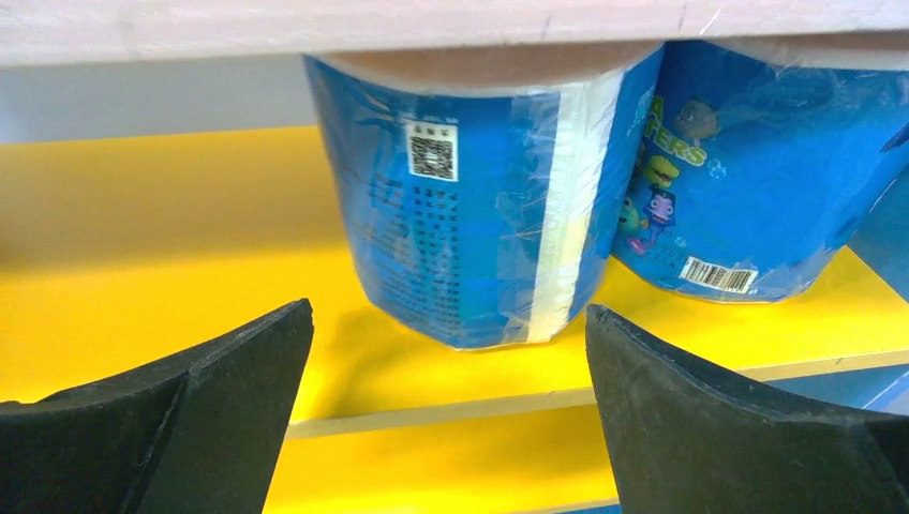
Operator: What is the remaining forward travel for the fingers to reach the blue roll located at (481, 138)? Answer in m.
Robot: 0.01 m
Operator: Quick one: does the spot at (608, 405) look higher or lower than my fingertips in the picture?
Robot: lower
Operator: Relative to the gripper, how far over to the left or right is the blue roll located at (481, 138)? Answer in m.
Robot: right by 0.01 m
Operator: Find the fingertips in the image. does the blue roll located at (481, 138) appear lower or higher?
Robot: higher
